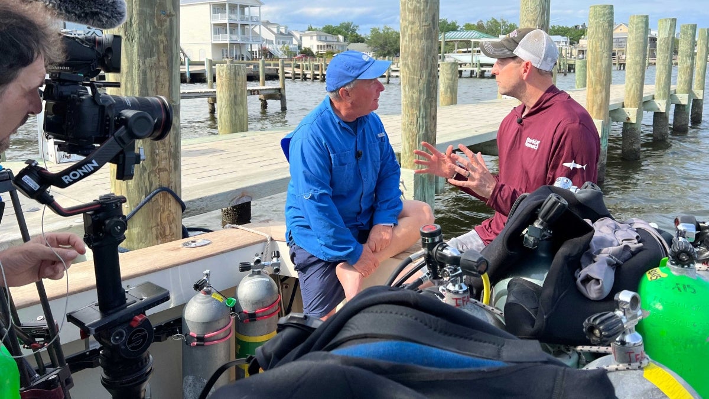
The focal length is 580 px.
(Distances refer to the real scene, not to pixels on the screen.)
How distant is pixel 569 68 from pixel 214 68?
37430 millimetres

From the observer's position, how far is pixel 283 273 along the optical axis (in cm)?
368

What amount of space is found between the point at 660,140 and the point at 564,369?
17.5 metres

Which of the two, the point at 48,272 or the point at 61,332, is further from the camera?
the point at 61,332

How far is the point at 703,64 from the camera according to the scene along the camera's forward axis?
60.2 feet

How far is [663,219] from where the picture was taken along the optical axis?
379 inches

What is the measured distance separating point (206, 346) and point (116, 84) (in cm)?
131

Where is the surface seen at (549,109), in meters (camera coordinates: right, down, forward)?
(1.08, -0.50, 3.23)

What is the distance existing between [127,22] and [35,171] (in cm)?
189

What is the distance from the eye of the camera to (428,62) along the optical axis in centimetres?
538

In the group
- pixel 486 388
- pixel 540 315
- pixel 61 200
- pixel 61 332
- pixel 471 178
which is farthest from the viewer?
pixel 61 200

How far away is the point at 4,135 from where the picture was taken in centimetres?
154

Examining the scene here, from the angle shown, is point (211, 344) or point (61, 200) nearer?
point (211, 344)

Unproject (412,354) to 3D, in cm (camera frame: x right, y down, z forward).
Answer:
(10, 26, 99)

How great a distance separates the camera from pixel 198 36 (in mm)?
63094

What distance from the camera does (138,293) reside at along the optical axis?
6.85ft

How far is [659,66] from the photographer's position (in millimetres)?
15641

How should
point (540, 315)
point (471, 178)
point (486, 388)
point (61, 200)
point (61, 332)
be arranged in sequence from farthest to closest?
point (61, 200), point (471, 178), point (61, 332), point (540, 315), point (486, 388)

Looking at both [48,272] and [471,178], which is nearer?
[48,272]

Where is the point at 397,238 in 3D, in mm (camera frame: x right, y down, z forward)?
(246, 224, 3359)

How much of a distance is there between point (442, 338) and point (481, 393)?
0.11 metres

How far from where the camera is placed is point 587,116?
3.18 meters

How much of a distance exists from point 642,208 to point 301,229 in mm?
8823
